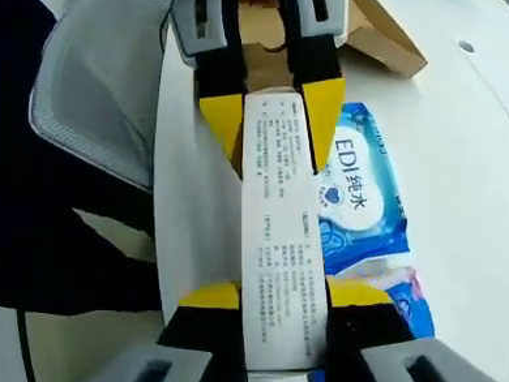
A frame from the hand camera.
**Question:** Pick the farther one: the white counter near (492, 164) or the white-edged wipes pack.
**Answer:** the white counter

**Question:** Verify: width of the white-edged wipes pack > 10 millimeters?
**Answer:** yes

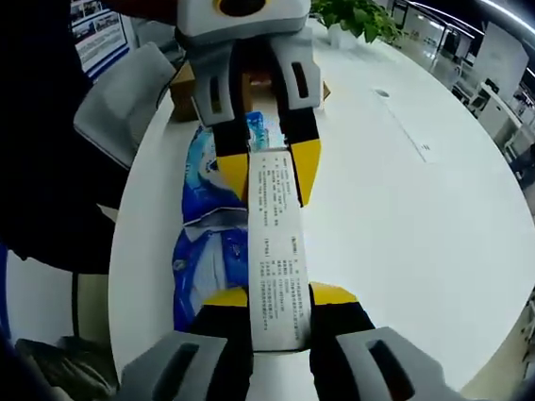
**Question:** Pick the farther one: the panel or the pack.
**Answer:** the pack

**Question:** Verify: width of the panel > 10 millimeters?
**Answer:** yes

